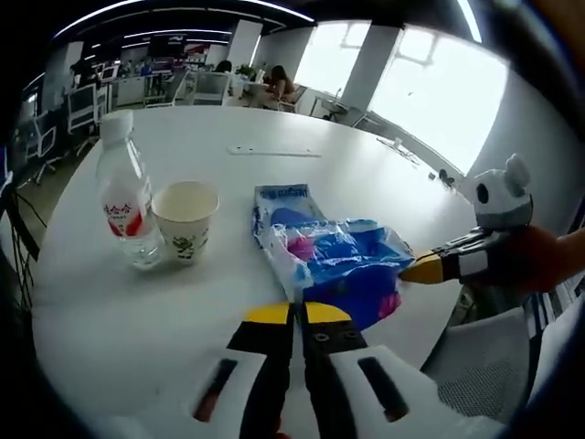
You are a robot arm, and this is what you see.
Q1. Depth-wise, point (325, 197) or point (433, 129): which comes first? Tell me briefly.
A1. It's point (325, 197).

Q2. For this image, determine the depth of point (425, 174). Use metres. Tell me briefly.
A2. Somewhere near 1.103 metres.

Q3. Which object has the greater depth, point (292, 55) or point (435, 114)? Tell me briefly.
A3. Point (292, 55) is further.

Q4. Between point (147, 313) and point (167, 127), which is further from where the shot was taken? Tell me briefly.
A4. Point (167, 127) is more distant.

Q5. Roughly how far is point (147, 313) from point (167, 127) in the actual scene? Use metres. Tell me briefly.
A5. Around 0.591 metres, point to point.

